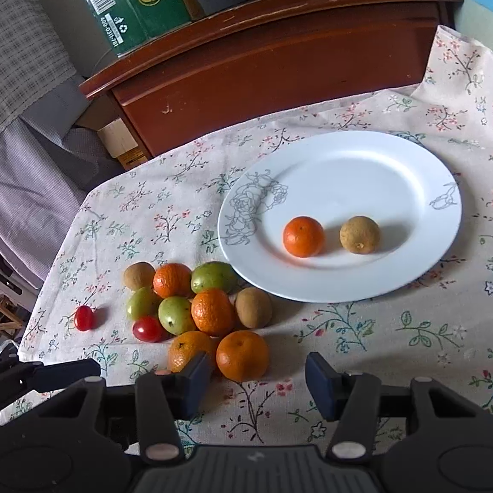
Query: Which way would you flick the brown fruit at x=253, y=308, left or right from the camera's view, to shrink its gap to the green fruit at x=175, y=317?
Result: left
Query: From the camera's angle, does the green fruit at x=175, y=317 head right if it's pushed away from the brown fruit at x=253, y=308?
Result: no
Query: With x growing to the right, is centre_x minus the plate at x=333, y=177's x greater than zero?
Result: no
